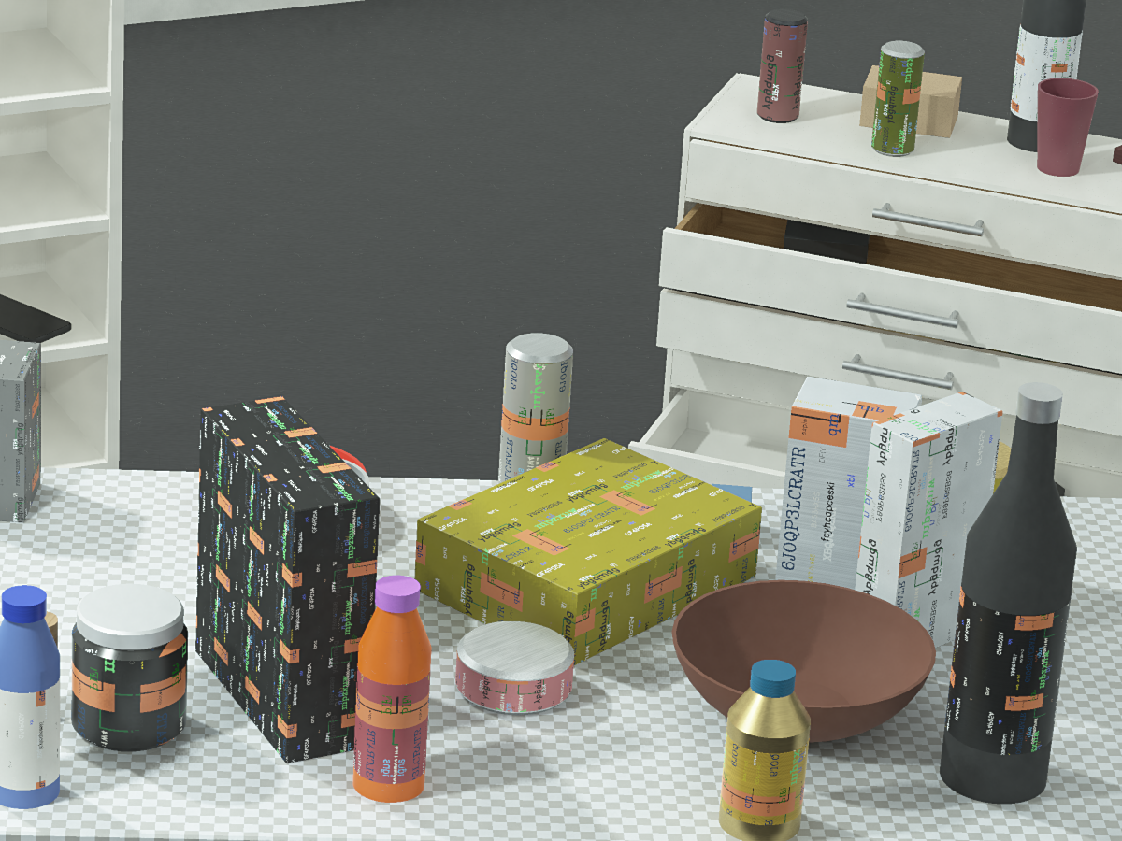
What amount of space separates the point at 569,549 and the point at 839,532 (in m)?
0.207

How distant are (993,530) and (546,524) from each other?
1.369 ft

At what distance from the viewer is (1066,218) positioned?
4641 millimetres

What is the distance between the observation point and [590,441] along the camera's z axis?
495.6cm

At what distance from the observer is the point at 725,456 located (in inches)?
193.52

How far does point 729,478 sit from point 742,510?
1770mm

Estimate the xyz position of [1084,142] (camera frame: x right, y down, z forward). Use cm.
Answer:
(63.4, -33.7, 469.5)

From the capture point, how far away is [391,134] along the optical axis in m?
5.891

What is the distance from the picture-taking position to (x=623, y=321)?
5304 mm

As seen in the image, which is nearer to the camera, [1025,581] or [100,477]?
[1025,581]

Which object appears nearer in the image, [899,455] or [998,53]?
[899,455]

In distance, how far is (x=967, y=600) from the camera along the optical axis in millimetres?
2668

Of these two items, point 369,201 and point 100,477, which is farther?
point 369,201

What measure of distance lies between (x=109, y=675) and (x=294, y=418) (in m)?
0.228

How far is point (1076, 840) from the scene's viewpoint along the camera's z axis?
2.673m

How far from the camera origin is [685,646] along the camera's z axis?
9.217 ft

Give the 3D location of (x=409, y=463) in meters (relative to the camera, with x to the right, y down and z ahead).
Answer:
(-0.191, 0.053, 4.868)
